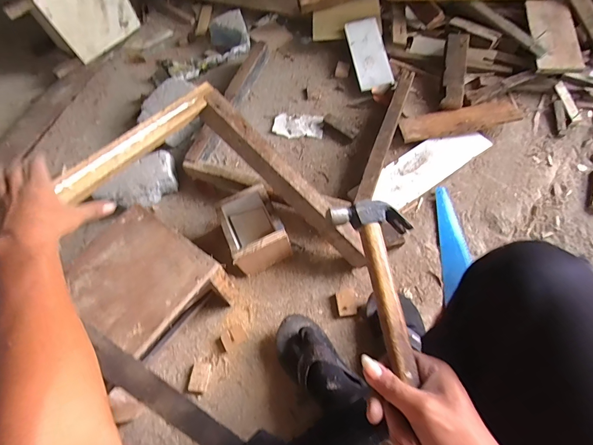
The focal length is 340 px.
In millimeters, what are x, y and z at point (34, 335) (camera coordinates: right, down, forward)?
(-210, 90, 272)

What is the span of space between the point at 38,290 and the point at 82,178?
25.4 centimetres

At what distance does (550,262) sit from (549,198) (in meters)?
0.69

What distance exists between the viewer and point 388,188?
86.6cm

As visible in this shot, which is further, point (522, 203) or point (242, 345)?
point (522, 203)

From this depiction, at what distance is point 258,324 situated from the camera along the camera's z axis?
75.6cm

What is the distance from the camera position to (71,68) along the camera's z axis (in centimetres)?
114.5

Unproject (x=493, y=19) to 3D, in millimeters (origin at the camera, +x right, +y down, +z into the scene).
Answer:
(600, -619, 1034)

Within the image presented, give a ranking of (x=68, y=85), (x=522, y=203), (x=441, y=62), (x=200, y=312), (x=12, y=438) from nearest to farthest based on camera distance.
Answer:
(x=12, y=438), (x=200, y=312), (x=522, y=203), (x=441, y=62), (x=68, y=85)

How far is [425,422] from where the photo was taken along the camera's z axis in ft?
0.94

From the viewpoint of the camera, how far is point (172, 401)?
19.73 inches

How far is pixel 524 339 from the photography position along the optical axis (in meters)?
0.39

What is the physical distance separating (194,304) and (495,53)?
3.540 feet

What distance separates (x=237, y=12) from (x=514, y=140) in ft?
3.17

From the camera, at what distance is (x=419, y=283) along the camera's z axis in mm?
774

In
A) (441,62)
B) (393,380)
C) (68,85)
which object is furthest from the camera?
(68,85)

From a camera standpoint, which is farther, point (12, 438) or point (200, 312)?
point (200, 312)

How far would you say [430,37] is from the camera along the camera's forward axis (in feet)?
3.45

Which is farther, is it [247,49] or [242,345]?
[247,49]

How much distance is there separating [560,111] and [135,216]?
113.0 cm

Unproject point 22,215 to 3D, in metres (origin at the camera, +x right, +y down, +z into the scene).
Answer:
(-0.297, -0.007, 0.368)

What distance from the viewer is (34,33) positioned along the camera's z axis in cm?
136.0

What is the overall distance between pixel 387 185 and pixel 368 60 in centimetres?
44.0
